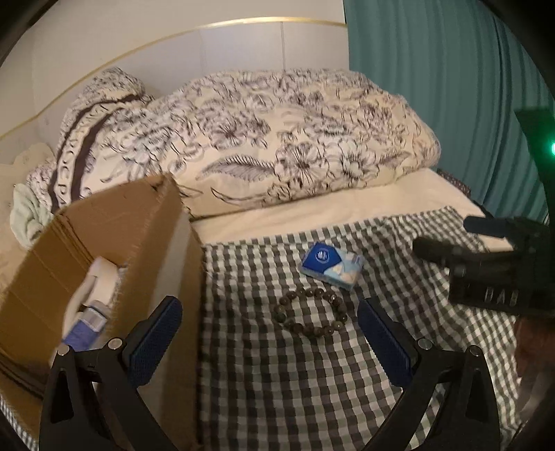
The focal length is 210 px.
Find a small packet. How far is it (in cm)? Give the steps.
Pixel: (326, 263)
Endpoints: (304, 255), (359, 274)
Size in the image = sqrt((359 - 304)^2 + (274 - 255)^2) = 58 px
Physical size ≈ 7.6 cm
Depth = focal length * physical size / size in the image = 210 * 7.6 / 58 = 27.5 cm
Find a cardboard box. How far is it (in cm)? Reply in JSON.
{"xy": [135, 224], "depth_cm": 24.3}
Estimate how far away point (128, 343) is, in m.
0.063
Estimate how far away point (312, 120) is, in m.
0.399
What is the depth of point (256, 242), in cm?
33.3
